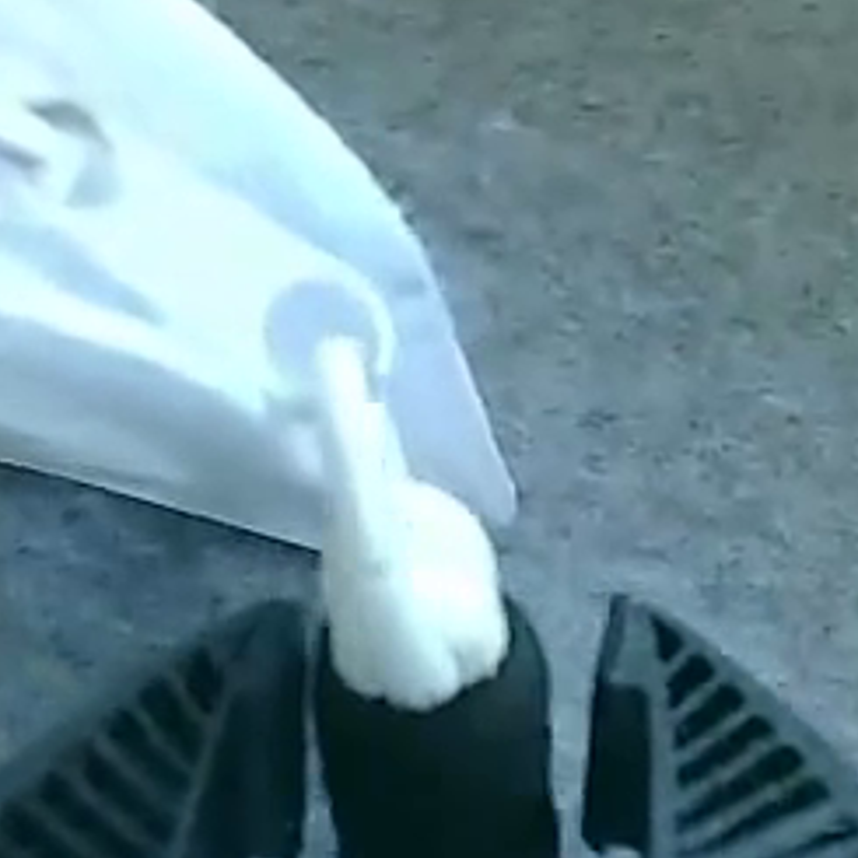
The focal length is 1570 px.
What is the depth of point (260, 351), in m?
0.13
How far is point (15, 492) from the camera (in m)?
0.29
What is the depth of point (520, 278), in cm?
34.2
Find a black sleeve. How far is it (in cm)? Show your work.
Location: (429, 786)
Edges: (333, 821), (551, 784)
Span in pixels = √((551 − 333)² + (821 − 784)²) = 221 px
Real span ≈ 1.7 cm
Depth = focal length × real span / span in pixels = 1570 × 1.7 / 221 = 12.1 cm
